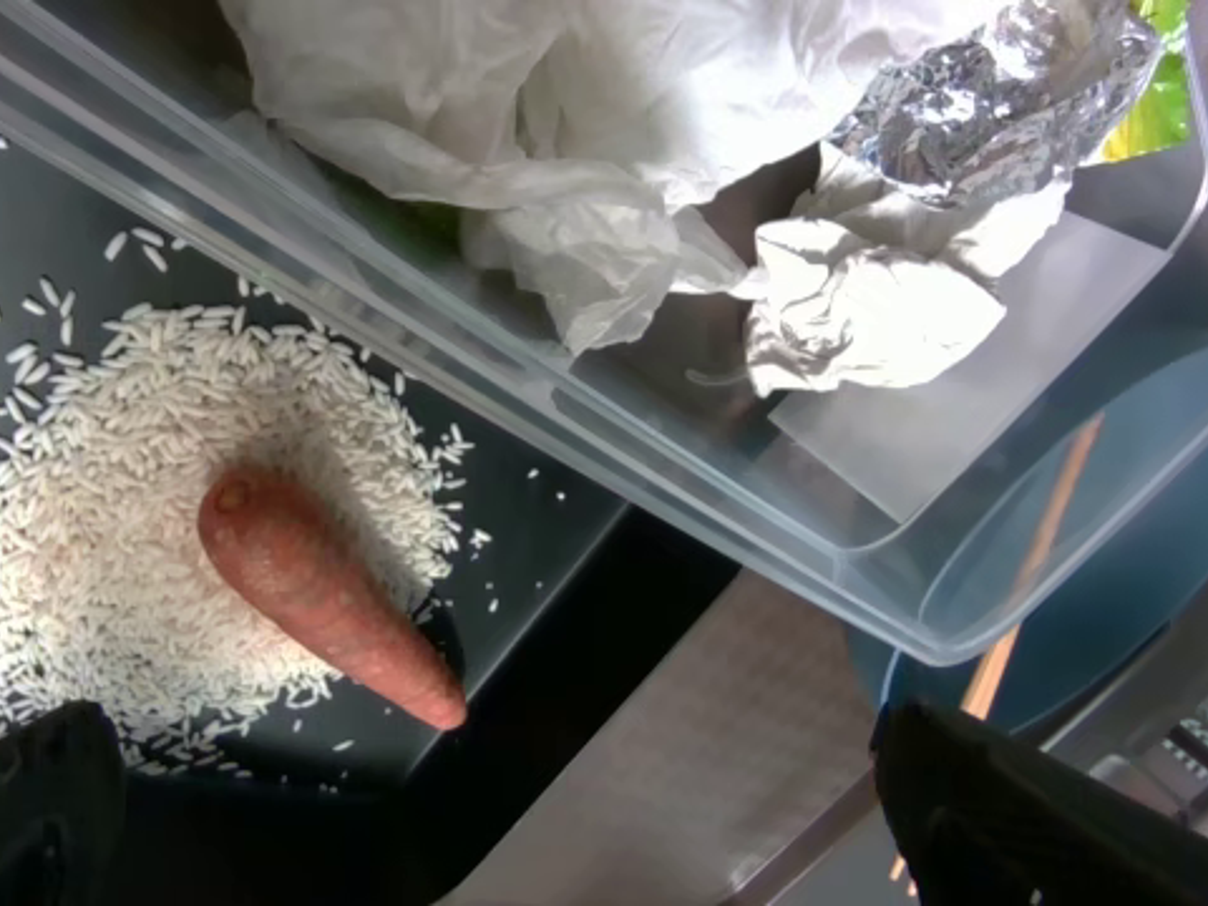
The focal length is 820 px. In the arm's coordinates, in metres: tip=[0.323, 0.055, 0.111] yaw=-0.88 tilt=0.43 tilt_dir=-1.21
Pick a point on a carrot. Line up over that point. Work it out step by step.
Carrot: pixel (280, 554)
Where the gripper would land: (282, 333)
Error right in the image ≈ -0.011 m
Error up in the image ≈ -0.039 m
Image right, in the arm's axes = (cos(yaw), sin(yaw)) = (cos(-0.88), sin(-0.88)) = (0.637, -0.771)
Image up, in the arm's axes = (-sin(yaw), cos(yaw)) = (0.771, 0.637)
Move = error right × image right + error up × image up = -0.011 × (0.637, -0.771) + (-0.039) × (0.771, 0.637) = (-0.037, -0.016) m
Goal = tip + move = (0.323, 0.055) + (-0.037, -0.016) = (0.286, 0.039) m
Length of the move = √((-0.037)² + (-0.016)²) = 0.040 m
Lined up before moving (within 0.02 m)? 0.040 ≥ 0.02, so no
